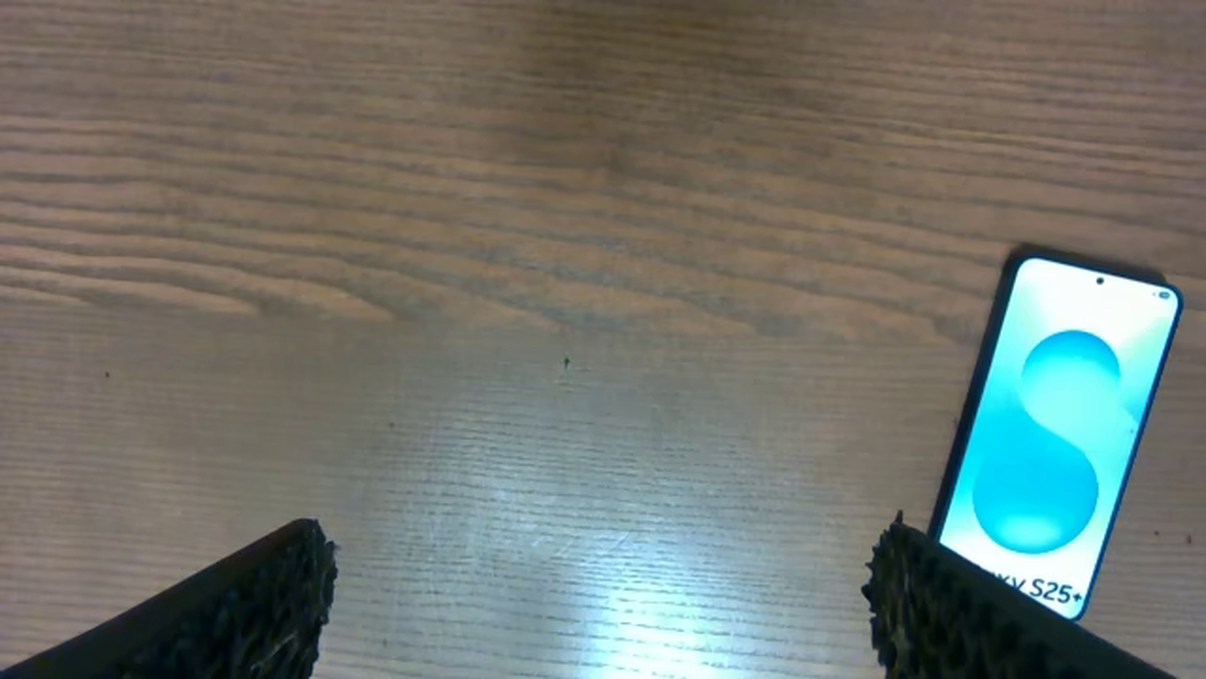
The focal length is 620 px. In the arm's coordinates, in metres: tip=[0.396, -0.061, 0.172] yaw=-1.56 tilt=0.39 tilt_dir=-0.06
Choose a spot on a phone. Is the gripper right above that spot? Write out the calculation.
Phone: pixel (1086, 314)
Going straight down, the gripper lands at: (594, 389)
Error right in the image ≈ 0.214 m
Error up in the image ≈ 0.036 m
Image right, in the arm's axes = (cos(yaw), sin(yaw)) = (cos(-1.56), sin(-1.56)) = (0.011, -1.000)
Image up, in the arm's axes = (-sin(yaw), cos(yaw)) = (1.000, 0.011)
Move = error right * image right + error up * image up = 0.214 * (0.011, -1.000) + 0.036 * (1.000, 0.011) = (0.038, -0.214) m
New position = tip + move = (0.396, -0.061) + (0.038, -0.214) = (0.434, -0.275) m
Length of the move = sqrt(0.038^2 + (-0.214)^2) = 0.217 m
Lined up (within 0.02 m)? 0.217 >= 0.02, so no
